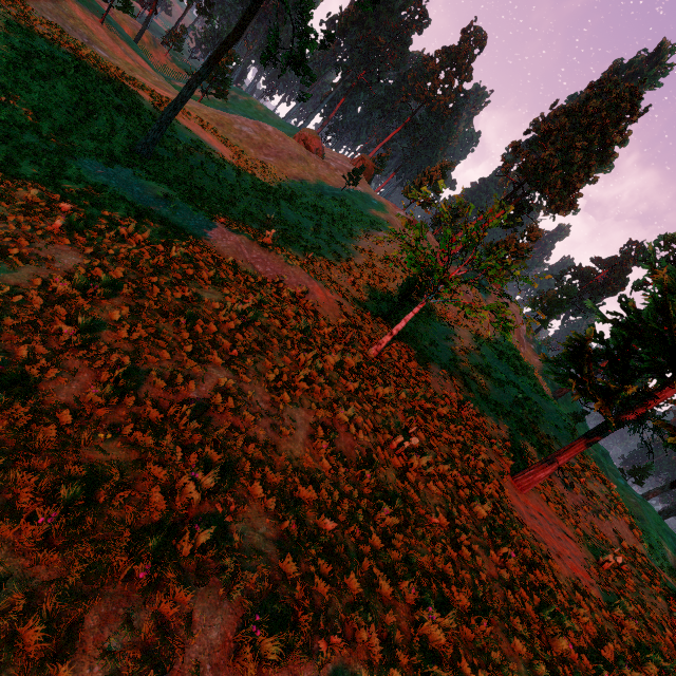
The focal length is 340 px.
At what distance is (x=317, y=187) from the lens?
37406 mm

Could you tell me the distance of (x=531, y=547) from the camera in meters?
9.08

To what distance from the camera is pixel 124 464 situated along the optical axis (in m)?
5.16

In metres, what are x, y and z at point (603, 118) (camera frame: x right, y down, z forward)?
(26.50, -21.86, 33.72)

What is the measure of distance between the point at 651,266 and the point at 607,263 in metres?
67.4

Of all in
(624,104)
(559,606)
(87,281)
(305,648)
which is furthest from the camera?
(624,104)

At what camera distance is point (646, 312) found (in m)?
10.0

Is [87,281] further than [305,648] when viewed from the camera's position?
Yes

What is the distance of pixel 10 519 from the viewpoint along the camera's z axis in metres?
4.13

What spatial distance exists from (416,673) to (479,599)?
241cm

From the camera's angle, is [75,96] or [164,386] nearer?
[164,386]

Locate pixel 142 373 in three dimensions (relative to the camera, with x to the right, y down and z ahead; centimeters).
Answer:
(-379, 68, 653)

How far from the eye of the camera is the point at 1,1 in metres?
18.5

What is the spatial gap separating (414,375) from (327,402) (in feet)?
25.1

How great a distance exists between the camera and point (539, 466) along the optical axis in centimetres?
1203

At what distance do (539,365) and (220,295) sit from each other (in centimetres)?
5190

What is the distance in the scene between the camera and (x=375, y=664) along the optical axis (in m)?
4.76

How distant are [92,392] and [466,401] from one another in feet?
45.1

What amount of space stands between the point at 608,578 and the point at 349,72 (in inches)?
3442

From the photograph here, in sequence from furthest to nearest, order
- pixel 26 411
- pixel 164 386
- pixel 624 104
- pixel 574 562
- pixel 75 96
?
pixel 624 104 > pixel 75 96 > pixel 574 562 > pixel 164 386 > pixel 26 411

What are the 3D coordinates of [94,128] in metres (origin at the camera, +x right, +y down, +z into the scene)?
(-13.04, -11.23, 18.11)

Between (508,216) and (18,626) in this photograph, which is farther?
(508,216)

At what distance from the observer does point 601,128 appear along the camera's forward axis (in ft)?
107
